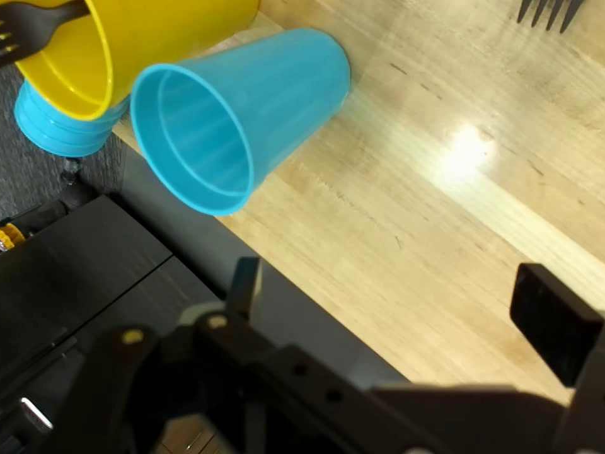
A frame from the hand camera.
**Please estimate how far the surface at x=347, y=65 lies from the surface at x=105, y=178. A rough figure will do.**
2.53 meters

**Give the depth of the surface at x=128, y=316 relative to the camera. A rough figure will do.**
2.06 meters

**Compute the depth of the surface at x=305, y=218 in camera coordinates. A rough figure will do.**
0.37 meters

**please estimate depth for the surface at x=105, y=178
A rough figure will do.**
2.54 meters

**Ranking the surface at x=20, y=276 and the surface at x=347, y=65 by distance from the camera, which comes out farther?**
The surface at x=20, y=276

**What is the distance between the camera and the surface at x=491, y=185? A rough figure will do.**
0.27 meters

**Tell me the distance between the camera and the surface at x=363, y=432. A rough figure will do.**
0.07 meters

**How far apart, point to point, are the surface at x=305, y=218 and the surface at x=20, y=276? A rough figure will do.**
1.99 meters

